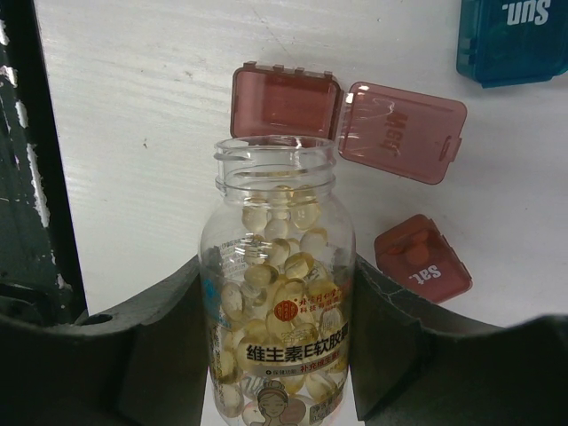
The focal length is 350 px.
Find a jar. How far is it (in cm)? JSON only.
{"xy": [277, 244], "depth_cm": 9.5}
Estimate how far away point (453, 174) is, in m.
0.149
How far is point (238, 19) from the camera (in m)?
0.131
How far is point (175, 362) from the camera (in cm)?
8.5
